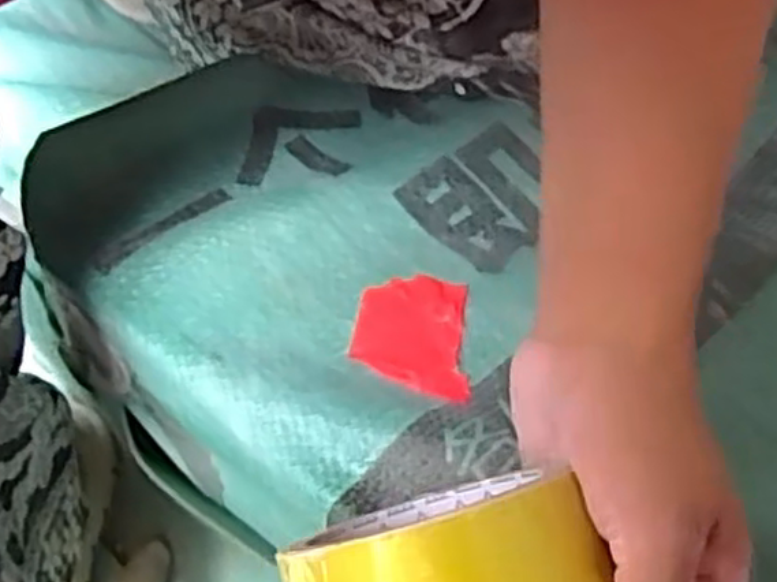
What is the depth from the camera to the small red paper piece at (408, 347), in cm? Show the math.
Opposite edges: (425, 275), (426, 397)
True size across the line of sight ≈ 5.1 cm
Apparent size = √((426 − 425)² + (397 − 275)²) = 122 px
Focal length ≈ 970 px
Depth = focal length × true size / apparent size = 970 × 5.1 / 122 = 40.5 cm
